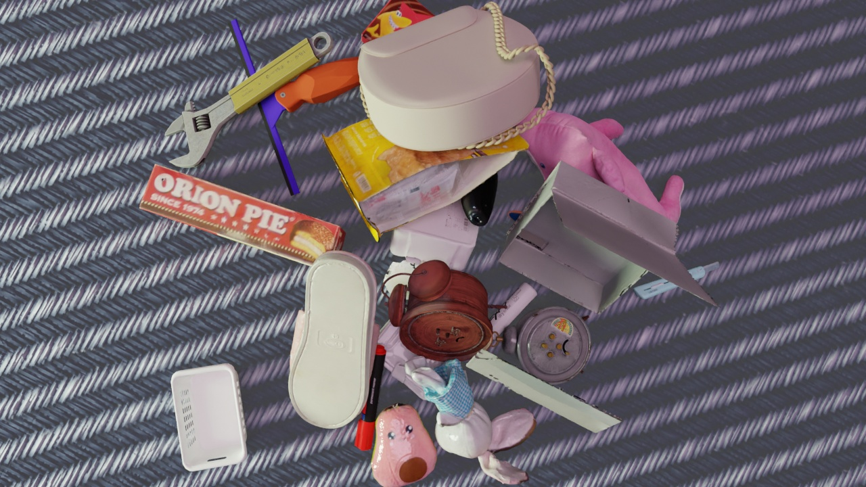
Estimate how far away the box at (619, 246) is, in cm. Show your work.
Opposite edges: (527, 205), (716, 305)
Actual span ≈ 23.7 cm
Apparent span = √((716 - 527)² + (305 - 205)²) = 214 px
Focal length ≈ 620 px
Depth = focal length × actual span / apparent span = 620 × 23.7 / 214 = 68.7 cm
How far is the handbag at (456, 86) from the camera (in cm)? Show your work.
Opposite edges: (359, 76), (553, 76)
Actual span ≈ 23.4 cm
Apparent span = 553 - 359 = 194 px
Depth = focal length × actual span / apparent span = 620 × 23.4 / 194 = 74.8 cm
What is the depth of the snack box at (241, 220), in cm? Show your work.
Opposite edges: (146, 183), (340, 249)
Actual span ≈ 26.1 cm
Apparent span = √((340 - 146)² + (249 - 183)²) = 205 px
Depth = focal length × actual span / apparent span = 620 × 26.1 / 205 = 78.9 cm
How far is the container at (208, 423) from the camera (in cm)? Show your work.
Opposite edges: (201, 367), (215, 467)
Actual span ≈ 13.4 cm
Apparent span = √((215 - 201)² + (467 - 367)²) = 101 px
Depth = focal length × actual span / apparent span = 620 × 13.4 / 101 = 82.3 cm
